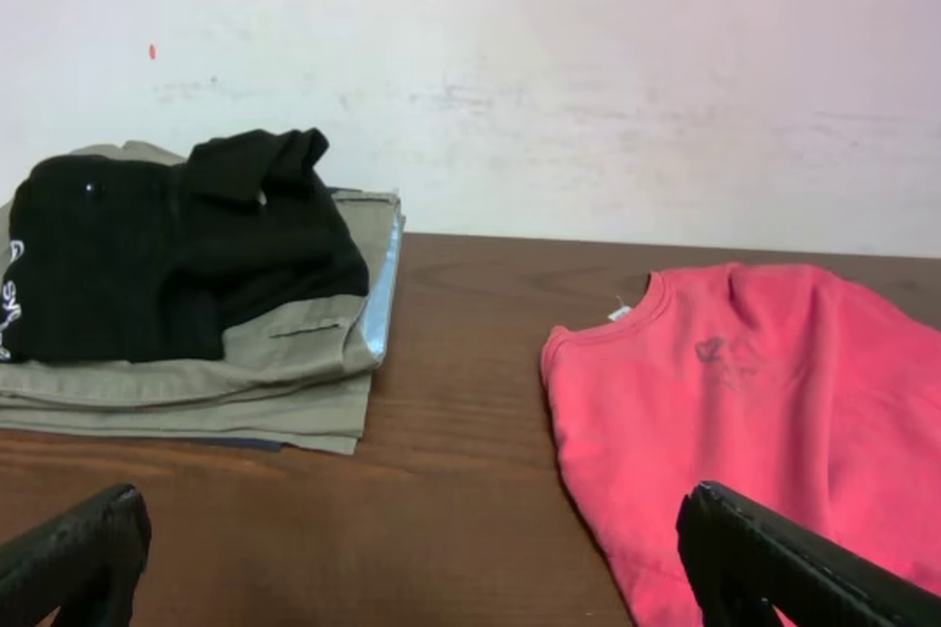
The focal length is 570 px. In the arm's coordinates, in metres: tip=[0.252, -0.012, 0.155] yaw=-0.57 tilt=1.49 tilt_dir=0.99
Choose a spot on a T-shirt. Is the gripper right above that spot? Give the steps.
T-shirt: at (767, 385)
Where the gripper would land: below the image
Gap right in the image ~ 0.271 m
Gap up in the image ~ 0.263 m
Image right, in the arm's axes = (cos(yaw), sin(yaw)) = (cos(-0.57), sin(-0.57)) = (0.842, -0.540)
Image up, in the arm's axes = (-sin(yaw), cos(yaw)) = (0.540, 0.842)
Move = gap right * image right + gap up * image up = 0.271 * (0.842, -0.540) + 0.263 * (0.540, 0.842) = (0.370, 0.075) m
New position = tip + move = (0.252, -0.012) + (0.370, 0.075) = (0.622, 0.063) m
Length of the move = sqrt(0.370**2 + 0.075**2) = 0.378 m
Lined up (within 0.02 m)? 0.378 >= 0.02, so no
